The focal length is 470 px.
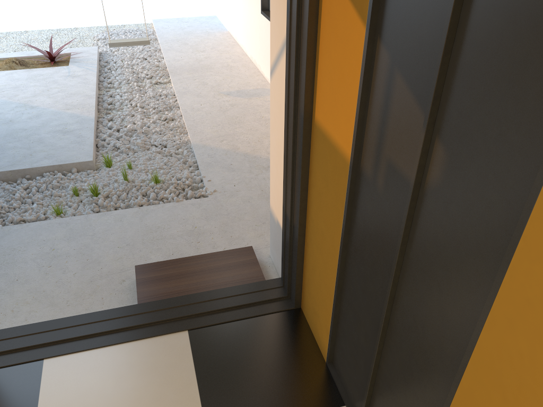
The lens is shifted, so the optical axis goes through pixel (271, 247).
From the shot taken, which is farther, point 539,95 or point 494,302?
point 494,302

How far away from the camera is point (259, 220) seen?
3.26 m

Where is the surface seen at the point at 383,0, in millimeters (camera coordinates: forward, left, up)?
(1191, -284, 628)

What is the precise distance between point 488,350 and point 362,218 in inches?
26.0

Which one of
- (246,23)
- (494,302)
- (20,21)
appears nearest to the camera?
(494,302)

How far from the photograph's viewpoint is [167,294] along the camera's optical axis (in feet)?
8.33

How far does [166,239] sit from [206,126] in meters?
1.76

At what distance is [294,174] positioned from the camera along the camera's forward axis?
2.01m

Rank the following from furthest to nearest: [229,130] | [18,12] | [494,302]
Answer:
[18,12]
[229,130]
[494,302]

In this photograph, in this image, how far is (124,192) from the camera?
355 centimetres

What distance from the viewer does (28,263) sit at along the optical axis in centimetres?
290

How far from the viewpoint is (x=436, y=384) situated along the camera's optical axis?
1.25 metres

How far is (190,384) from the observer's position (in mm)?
2055

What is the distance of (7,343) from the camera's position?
2.21 m

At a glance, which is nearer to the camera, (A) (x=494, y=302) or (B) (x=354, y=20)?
(A) (x=494, y=302)

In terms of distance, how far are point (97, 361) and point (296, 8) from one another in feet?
5.57

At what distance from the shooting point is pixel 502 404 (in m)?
0.96

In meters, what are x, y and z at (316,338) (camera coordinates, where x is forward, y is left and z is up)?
(2.24, -0.21, -0.43)

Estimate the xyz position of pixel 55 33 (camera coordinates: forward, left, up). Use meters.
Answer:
(7.27, 3.36, 3.33)

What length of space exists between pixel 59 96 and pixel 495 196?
16.5ft

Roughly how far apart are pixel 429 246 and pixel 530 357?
0.38m

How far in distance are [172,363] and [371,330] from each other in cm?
99

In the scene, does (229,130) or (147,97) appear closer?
(229,130)
